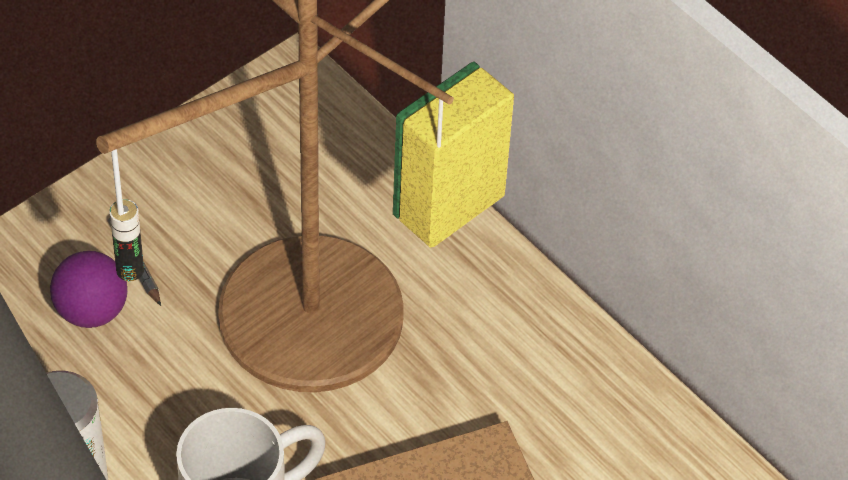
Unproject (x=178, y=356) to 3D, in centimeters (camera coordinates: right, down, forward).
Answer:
(-18.1, 8.6, 191.6)

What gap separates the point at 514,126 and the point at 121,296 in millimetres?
503

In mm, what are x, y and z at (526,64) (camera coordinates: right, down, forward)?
(87, -149, 2206)

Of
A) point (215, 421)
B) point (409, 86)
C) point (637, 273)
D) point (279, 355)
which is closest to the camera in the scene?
point (215, 421)

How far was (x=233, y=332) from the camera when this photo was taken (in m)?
1.913

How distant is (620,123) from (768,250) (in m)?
0.170

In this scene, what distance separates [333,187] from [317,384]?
0.626 feet

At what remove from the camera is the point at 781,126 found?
1.948 m

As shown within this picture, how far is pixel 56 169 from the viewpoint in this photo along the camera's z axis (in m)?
2.994

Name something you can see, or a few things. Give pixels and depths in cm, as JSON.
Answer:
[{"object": "mug", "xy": [243, 448], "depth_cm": 181.8}, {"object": "battery", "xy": [127, 241], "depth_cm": 166.4}]

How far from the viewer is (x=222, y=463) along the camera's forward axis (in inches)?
72.16

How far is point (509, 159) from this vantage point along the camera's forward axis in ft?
7.619

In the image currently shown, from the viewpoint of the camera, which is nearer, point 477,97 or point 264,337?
point 477,97

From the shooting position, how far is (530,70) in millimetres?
2206

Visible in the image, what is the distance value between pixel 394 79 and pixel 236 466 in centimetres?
130.2

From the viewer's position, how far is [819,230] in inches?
78.09

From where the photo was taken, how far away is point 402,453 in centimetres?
182.0

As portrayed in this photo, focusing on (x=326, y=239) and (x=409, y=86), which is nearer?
(x=326, y=239)
